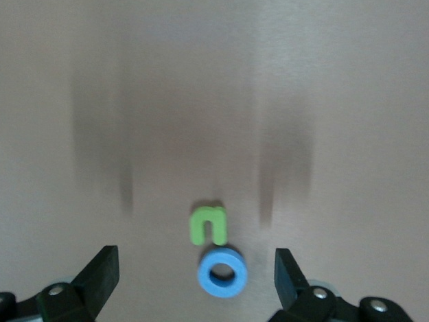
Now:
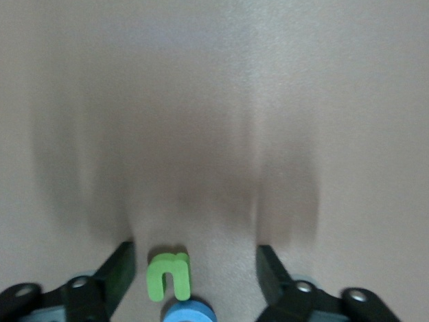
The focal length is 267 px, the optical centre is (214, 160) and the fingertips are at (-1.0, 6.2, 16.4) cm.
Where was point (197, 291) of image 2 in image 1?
[231, 239]
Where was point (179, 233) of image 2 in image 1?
[217, 190]
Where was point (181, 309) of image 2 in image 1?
[217, 252]
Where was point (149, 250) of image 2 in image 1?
[191, 204]
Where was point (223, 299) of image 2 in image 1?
[252, 248]
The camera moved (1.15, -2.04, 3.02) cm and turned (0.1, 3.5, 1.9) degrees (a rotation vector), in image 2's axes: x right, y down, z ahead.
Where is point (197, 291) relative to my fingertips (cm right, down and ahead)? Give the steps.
Match in image 1: (231, 239)
Lens distortion: small
With the camera's turn undone = (231, 239) rotated by (-0.1, -3.5, -1.9) degrees = (217, 239)
Shift in y = 239 - 291 = -52 px
Pixels from centre = 239 - 160 = 79 px
Depth = (focal length * move down - pixels from centre * move ahead) / shift = (267 * (-2.04) - 79 * 3.02) / (-52) = (-544.68 - 238.58) / (-52) = -783.26 / (-52) = 15.1 cm
Right of the camera = (x - centre x) * depth / focal length = (197 - 214) * 15.1 / 267 = -1.0 cm
Down from the camera = (y - centre y) * depth / focal length = (291 - 160) * 15.1 / 267 = 7.4 cm
Offset = (right, down, depth) - fingertips = (-1.0, 7.4, 15.1) - (-1.0, 6.2, 16.4) = (0.0, 1.2, -1.3) cm
Between the fingers? maybe
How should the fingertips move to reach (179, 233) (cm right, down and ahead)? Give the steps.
Match in image 1: (217, 190)
Lens distortion: small
With the camera's turn undone = (217, 190) rotated by (-0.1, -3.5, -1.9) degrees = (202, 191)
Shift in y = 191 - 233 = -42 px
Pixels from centre = 191 - 160 = 31 px
Depth = (focal length * move down - pixels from centre * move ahead) / shift = (267 * (-2.04) - 31 * 3.02) / (-42) = (-544.68 - 93.62) / (-42) = -638.3 / (-42) = 15.2 cm
Right of the camera = (x - centre x) * depth / focal length = (179 - 214) * 15.2 / 267 = -2.0 cm
Down from the camera = (y - centre y) * depth / focal length = (233 - 160) * 15.2 / 267 = 4.2 cm
Offset = (right, down, depth) - fingertips = (-2.0, 4.2, 15.2) - (-1.0, 6.2, 16.4) = (-1.0, -2.0, -1.2) cm
Between the fingers? no
